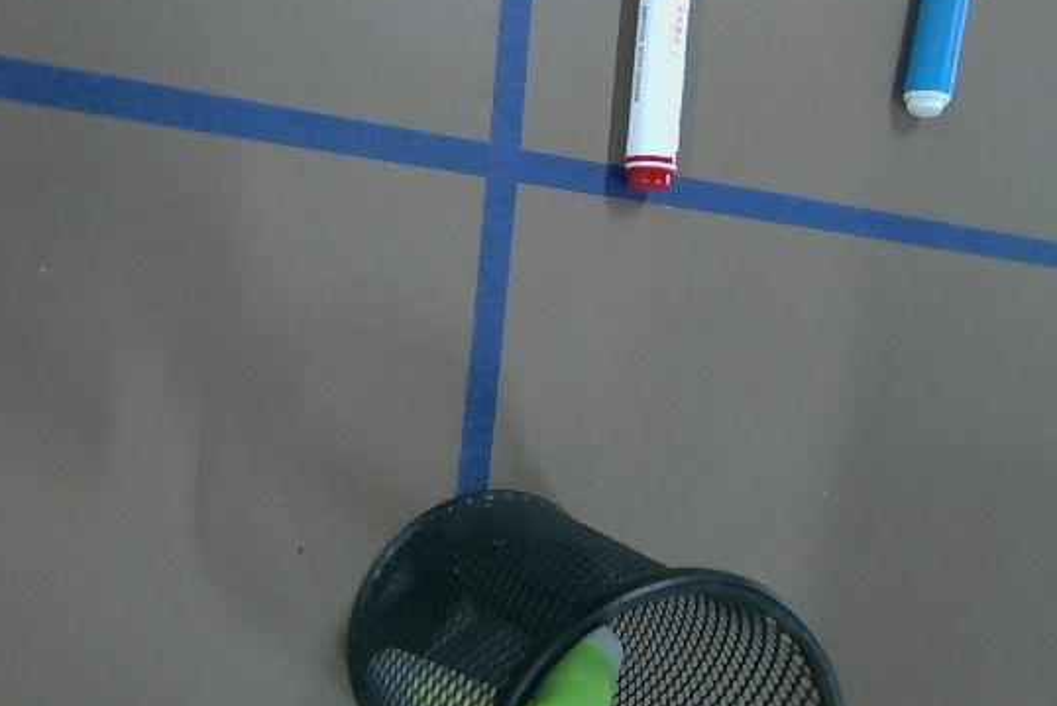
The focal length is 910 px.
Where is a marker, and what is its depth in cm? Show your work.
Position in the image: (647, 97)
Edges: (639, 16), (686, 19)
Apparent size = sqrt((686 - 639)^2 + (19 - 16)^2) = 47 px
True size ≈ 1.4 cm
Distance = focal length * true size / apparent size = 910 * 1.4 / 47 = 27.1 cm
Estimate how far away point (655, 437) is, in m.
0.290
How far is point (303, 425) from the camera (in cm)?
24.5
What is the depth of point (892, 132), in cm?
32.5
